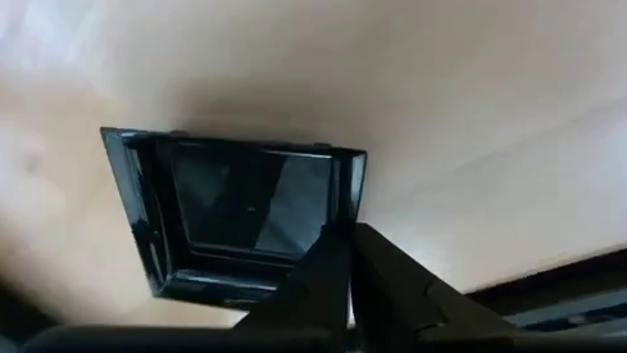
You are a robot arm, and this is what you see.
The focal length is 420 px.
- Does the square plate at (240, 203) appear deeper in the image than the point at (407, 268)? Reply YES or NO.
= YES
